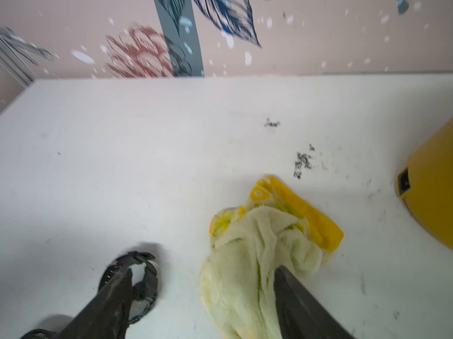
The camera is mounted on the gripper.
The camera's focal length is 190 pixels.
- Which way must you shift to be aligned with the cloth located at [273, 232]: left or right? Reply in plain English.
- My answer: right.
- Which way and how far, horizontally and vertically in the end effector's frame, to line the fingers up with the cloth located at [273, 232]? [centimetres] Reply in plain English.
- You'd move 7 centimeters to the right and 5 centimeters down.
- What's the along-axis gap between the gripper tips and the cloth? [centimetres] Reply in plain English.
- Estimated 8 centimeters.
